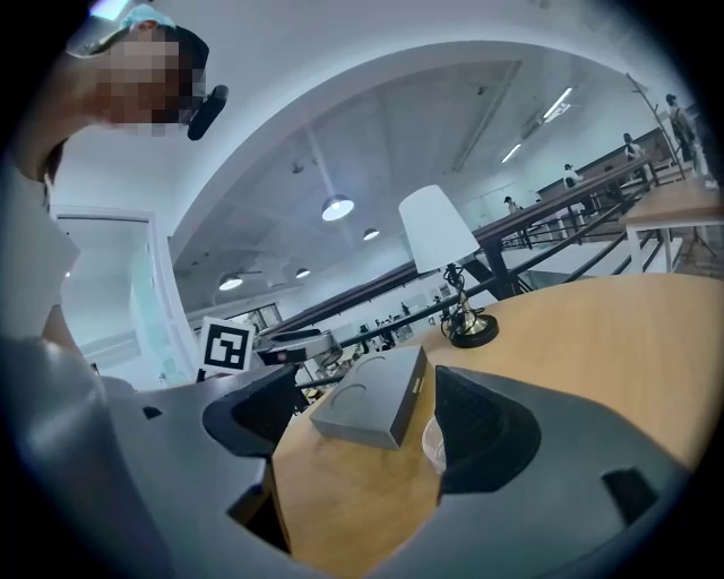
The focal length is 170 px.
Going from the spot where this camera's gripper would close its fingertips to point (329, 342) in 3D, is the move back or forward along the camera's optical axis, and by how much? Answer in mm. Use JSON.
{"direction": "forward", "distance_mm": 154}

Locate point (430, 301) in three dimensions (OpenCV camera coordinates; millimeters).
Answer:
(2776, 656, 6603)

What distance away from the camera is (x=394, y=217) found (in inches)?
229.49

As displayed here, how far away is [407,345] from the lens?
538mm

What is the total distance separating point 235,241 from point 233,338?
487.4 centimetres

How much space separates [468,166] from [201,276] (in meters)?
9.086

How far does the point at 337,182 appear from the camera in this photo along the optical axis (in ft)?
12.418

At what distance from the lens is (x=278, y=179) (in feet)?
9.189

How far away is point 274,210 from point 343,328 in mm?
5252

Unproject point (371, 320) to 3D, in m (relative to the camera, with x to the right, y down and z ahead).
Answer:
(0.417, 1.474, 6.997)

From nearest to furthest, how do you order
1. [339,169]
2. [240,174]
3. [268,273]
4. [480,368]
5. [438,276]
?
[480,368] < [240,174] < [339,169] < [268,273] < [438,276]

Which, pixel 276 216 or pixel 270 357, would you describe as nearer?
pixel 270 357

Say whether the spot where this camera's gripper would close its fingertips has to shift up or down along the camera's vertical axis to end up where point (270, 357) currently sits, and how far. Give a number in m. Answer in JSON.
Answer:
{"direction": "down", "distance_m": 0.048}

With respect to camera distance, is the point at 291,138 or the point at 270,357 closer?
the point at 270,357

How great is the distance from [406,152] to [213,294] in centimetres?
612.7

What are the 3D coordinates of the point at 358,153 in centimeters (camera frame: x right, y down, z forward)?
(-7.4, -280.5, 310.9)

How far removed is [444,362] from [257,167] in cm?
348.4

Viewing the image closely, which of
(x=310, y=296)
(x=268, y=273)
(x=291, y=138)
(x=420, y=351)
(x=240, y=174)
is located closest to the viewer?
(x=420, y=351)

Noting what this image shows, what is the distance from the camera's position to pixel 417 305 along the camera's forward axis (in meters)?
6.689

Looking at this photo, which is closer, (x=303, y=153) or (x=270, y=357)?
(x=270, y=357)

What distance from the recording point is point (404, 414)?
232 millimetres

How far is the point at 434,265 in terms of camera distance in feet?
1.147

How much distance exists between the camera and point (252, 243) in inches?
169.85

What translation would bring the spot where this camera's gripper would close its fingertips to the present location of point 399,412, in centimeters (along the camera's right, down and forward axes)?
(6.6, 14.3, 11.8)

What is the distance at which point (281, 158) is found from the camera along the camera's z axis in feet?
7.858

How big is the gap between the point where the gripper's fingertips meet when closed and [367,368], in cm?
32.6

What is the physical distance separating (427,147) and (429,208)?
194.60 inches
